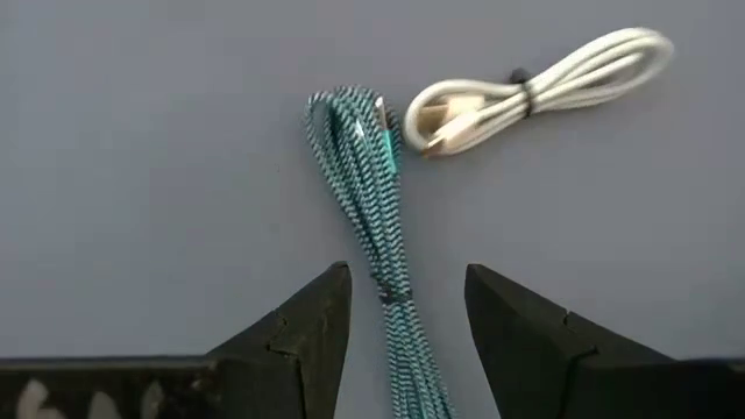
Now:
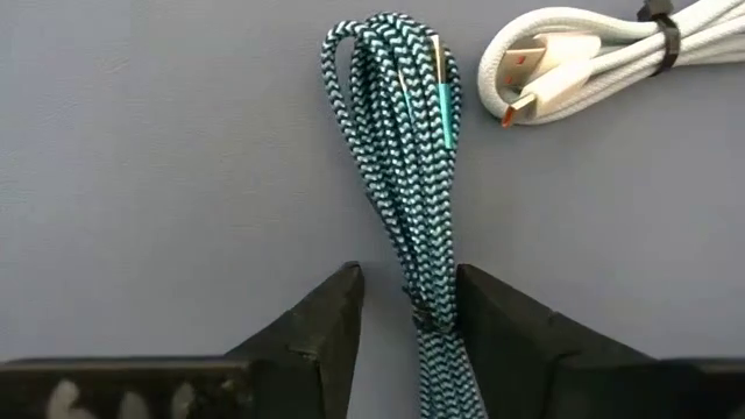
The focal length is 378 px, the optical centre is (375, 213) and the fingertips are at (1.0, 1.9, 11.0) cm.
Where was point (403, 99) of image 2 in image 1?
[362, 142]
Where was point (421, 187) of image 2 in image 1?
[378, 201]
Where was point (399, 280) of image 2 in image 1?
[367, 268]
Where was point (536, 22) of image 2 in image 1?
[440, 89]
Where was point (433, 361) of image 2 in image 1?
[395, 323]
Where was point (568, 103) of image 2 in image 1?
[466, 140]
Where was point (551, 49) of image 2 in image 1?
[451, 105]
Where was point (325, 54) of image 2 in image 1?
[307, 113]
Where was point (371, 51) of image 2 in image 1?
[338, 111]
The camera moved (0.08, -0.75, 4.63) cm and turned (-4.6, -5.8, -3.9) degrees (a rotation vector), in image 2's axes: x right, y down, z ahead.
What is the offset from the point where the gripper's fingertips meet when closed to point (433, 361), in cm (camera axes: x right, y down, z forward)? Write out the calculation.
Match in image 1: (395, 323)
Lens distortion: small
With the camera's turn undone = (395, 323) rotated by (4.6, 5.8, 3.9) degrees = (426, 294)
Parallax in y = 294 - 361 = -67 px
Pixels from centre = 294 - 213 = 81 px
Depth = (focal length * move down - pixels from centre * move ahead) / parallax = (378 * (-0.75) - 81 * 4.63) / (-67) = (-283.5 - 375.03) / (-67) = -658.53 / (-67) = 9.8 cm
Right of the camera = (x - centre x) * depth / focal length = (433 - 375) * 9.8 / 378 = 1.5 cm
Down from the camera = (y - centre y) * depth / focal length = (361 - 213) * 9.8 / 378 = 3.8 cm
Offset = (right, down, depth) - fingertips = (1.5, 3.8, 9.8) - (1.0, 1.9, 11.0) = (0.5, 1.9, -1.2) cm
Between the fingers? maybe
